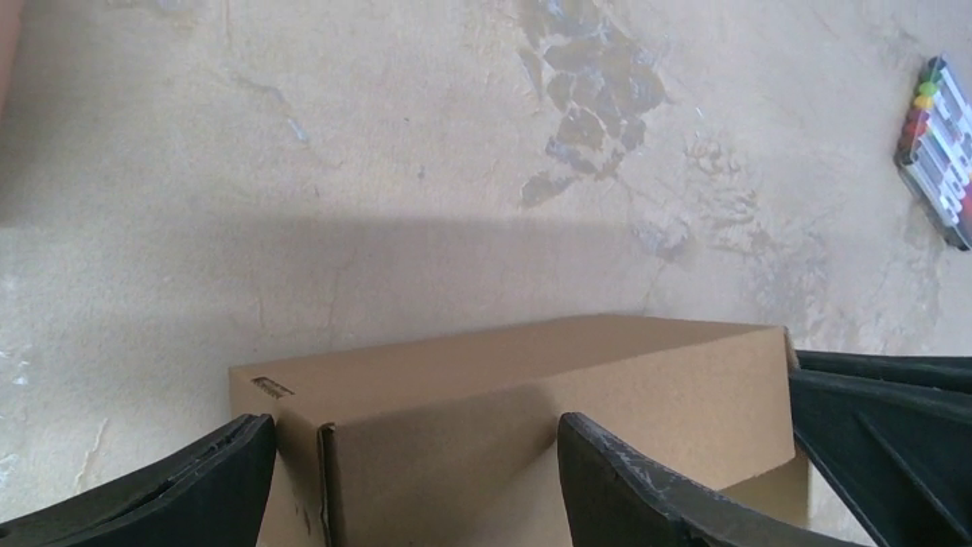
- fingertips to the box @ (413, 511) under 40 millimetres?
A. No
B. Yes
- B
